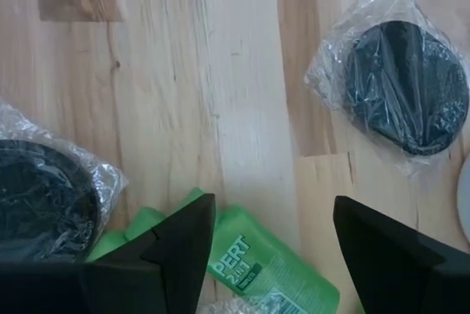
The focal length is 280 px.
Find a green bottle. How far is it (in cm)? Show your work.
Position in the image: (261, 262)
Opposite edges: (252, 296), (288, 247)
Size in the image = sqrt((288 - 252)^2 + (296 - 247)^2) = 61 px
True size: about 3.1 cm
Distance = focal length * true size / size in the image = 280 * 3.1 / 61 = 14.2 cm
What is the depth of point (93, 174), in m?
0.150
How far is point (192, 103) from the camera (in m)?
0.164
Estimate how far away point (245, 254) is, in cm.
14.2
